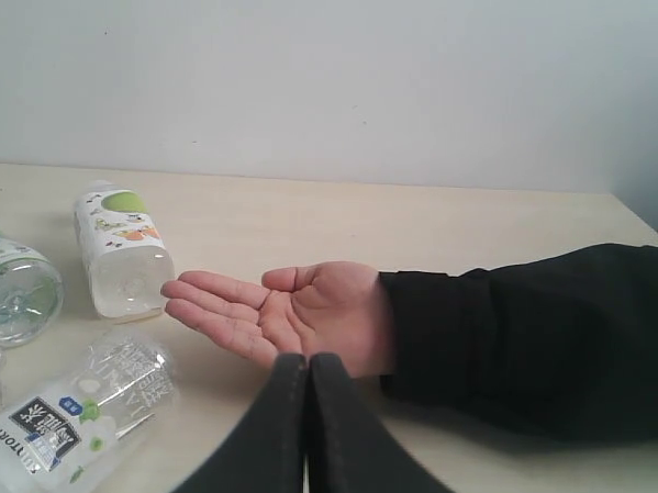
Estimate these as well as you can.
Give the straight-line distance between the white-label bottle @ column 120, row 247 and the tool tip. Use cm. Roughly is fine. Just the number. Answer: 32
If you want to line up with the dark sleeve @ column 504, row 329, is it a left or a right move? Answer: right
Before grasping, in my camera's picture, do I need to go up or down to point straight at the blue-label bottle @ column 55, row 434? Answer: down
Is the blue-label bottle @ column 55, row 434 to your left, gripper-wise? Answer: yes
Q: how far are the fingertips from the green-label bottle @ column 4, row 291 (cm)? Roughly is fine. Just the number. Answer: 33
